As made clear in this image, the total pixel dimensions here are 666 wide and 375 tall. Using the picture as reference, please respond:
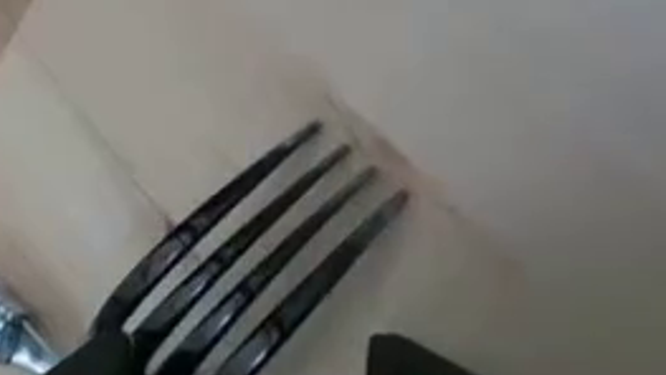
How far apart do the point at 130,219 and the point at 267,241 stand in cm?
2.9

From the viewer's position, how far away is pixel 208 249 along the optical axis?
0.111 meters

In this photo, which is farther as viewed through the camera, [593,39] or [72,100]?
[72,100]

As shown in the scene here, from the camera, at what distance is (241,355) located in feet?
0.345

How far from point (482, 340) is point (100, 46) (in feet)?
0.242

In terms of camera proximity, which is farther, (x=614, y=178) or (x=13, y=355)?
(x=13, y=355)

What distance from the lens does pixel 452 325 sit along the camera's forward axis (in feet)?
0.357

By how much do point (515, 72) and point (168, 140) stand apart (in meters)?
0.051

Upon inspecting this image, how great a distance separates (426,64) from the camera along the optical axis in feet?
0.356

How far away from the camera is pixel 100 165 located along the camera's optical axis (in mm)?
131

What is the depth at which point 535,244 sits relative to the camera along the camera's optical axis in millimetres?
104

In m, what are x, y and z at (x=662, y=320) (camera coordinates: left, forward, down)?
(-0.036, 0.099, 0.015)

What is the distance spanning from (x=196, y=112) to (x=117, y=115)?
1.5cm

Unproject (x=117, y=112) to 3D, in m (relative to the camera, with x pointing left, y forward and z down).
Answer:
(0.035, 0.129, -0.012)

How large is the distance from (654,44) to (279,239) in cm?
4.9

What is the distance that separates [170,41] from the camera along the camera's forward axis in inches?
4.91

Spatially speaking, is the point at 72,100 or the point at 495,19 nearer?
the point at 495,19

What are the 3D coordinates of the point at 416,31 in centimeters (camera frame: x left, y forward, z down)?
(-1.0, 10.9, -2.0)

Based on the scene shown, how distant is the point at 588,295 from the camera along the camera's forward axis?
102mm

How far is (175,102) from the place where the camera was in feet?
0.409

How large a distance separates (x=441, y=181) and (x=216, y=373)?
0.038 m
